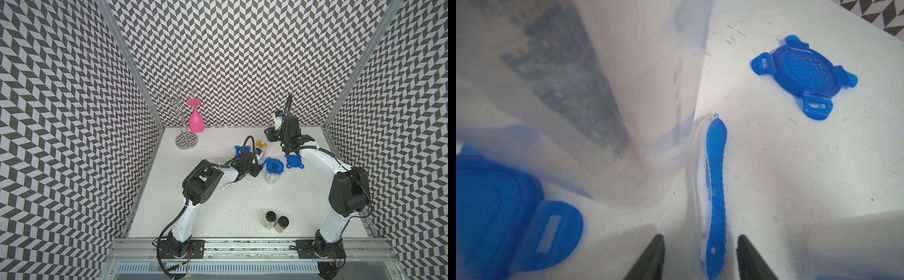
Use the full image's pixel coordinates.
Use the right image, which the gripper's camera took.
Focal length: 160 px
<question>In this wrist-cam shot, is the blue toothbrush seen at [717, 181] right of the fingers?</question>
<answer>Yes.</answer>
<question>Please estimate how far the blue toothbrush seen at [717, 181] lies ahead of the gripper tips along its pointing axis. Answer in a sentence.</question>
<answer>In the pointing direction, the distance still to close between the jaws and the blue toothbrush seen at [717, 181] is 0.028m.</answer>
